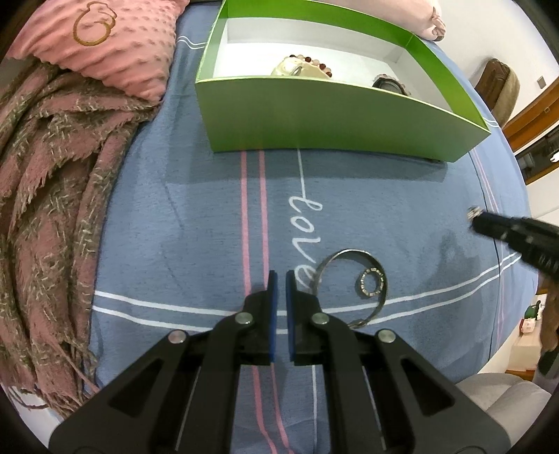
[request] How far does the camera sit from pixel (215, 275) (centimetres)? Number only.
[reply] 13.5
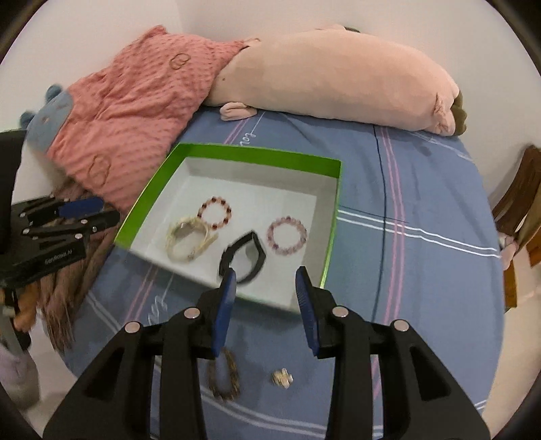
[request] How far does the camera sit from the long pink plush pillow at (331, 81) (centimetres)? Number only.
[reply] 33.9
